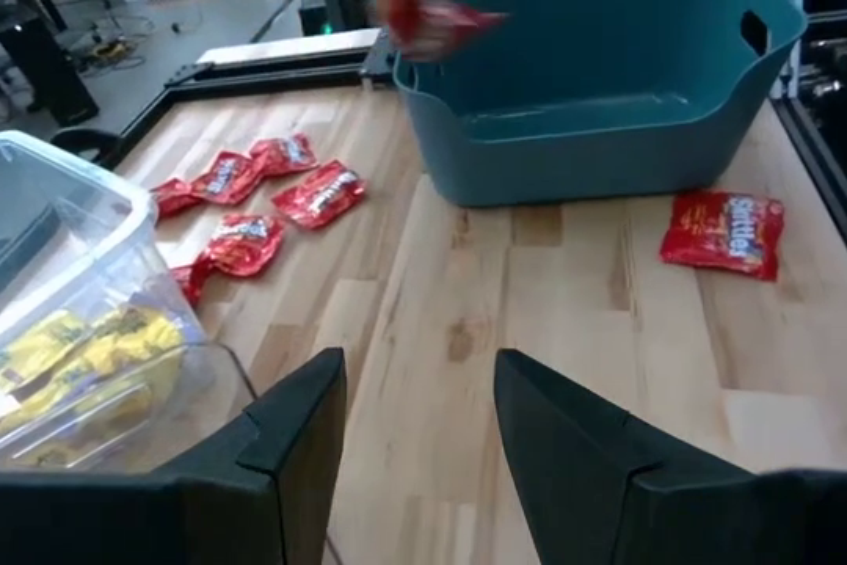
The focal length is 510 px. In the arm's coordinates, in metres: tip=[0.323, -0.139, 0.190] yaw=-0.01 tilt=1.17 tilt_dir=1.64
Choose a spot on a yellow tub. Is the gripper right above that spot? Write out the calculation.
Yellow tub: pixel (49, 331)
Spot straight below the gripper: below the image
Error right in the image ≈ -0.203 m
Error up in the image ≈ 0.110 m
Image right, in the arm's axes = (cos(yaw), sin(yaw)) = (cos(-0.01), sin(-0.01)) = (1.000, -0.010)
Image up, in the arm's axes = (-sin(yaw), cos(yaw)) = (0.010, 1.000)
Move = error right × image right + error up × image up = -0.203 × (1.000, -0.010) + 0.110 × (0.010, 1.000) = (-0.202, 0.112) m
Target = tip + move = (0.323, -0.139) + (-0.202, 0.112) = (0.121, -0.027) m
Distance to move = √((-0.202)² + 0.112²) = 0.231 m
Lined up (within 0.02 m)? 0.231 ≥ 0.02, so no
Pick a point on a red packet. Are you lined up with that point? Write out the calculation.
Red packet: pixel (722, 234)
Spot straight below the gripper: below the image
Error right in the image ≈ 0.207 m
Error up in the image ≈ 0.225 m
Image right, in the arm's axes = (cos(yaw), sin(yaw)) = (cos(-0.01), sin(-0.01)) = (1.000, -0.010)
Image up, in the arm's axes = (-sin(yaw), cos(yaw)) = (0.010, 1.000)
Move = error right × image right + error up × image up = 0.207 × (1.000, -0.010) + 0.225 × (0.010, 1.000) = (0.209, 0.223) m
Target = tip + move = (0.323, -0.139) + (0.209, 0.223) = (0.532, 0.084) m
Distance to move = √(0.209² + 0.223²) = 0.306 m
Lined up (within 0.02 m)? 0.306 ≥ 0.02, so no
